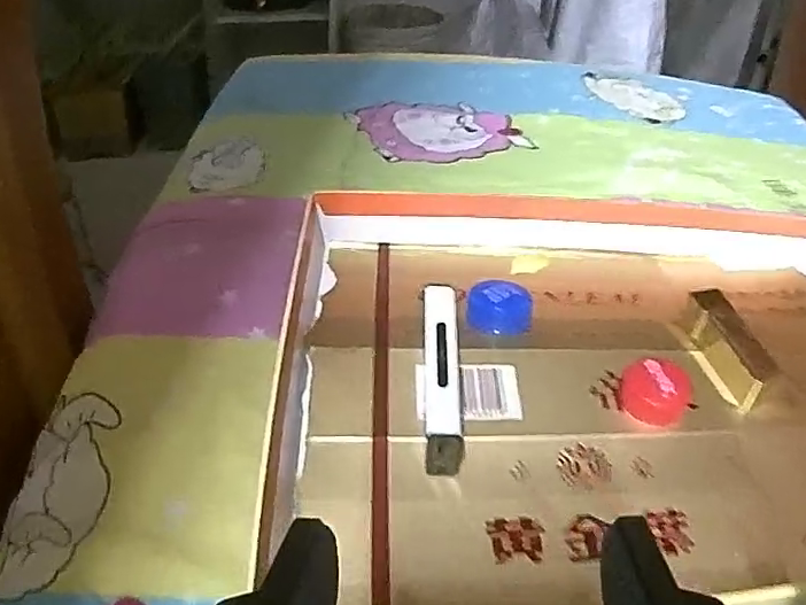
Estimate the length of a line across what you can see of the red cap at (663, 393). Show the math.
Physical size: about 3.0 cm
Edges: (620, 383), (690, 400)
Size in pixels = sqrt((690 - 620)^2 + (400 - 383)^2) = 72 px
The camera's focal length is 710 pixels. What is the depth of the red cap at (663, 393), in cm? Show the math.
Depth = focal length * physical size / size in pixels = 710 * 3.0 / 72 = 29.6 cm
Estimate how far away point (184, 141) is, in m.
1.742
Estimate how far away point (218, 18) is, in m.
1.543
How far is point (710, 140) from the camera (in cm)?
53.4
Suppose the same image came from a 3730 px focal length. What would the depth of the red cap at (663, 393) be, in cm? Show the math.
Depth = focal length * physical size / size in pixels = 3730 * 3.0 / 72 = 155.4 cm
